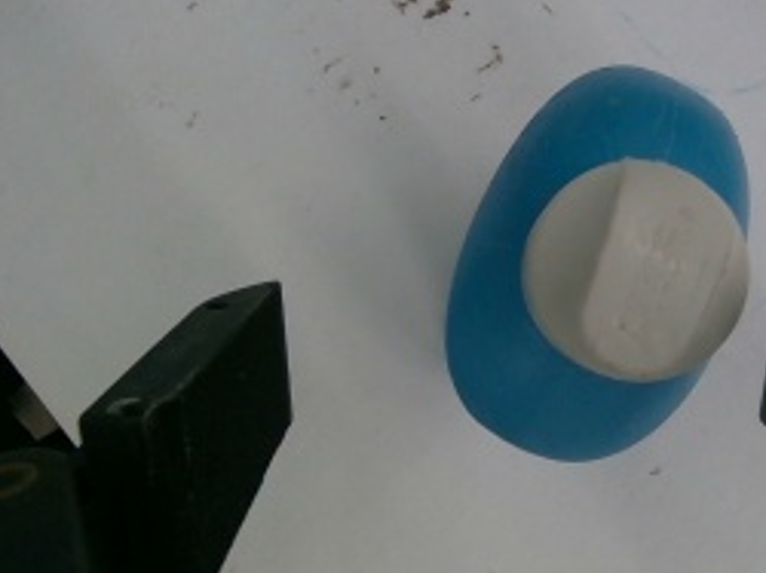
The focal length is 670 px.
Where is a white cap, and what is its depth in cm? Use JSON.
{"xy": [635, 249], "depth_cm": 9.4}
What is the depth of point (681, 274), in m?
0.10
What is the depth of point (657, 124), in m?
0.12
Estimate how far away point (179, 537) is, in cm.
7.0
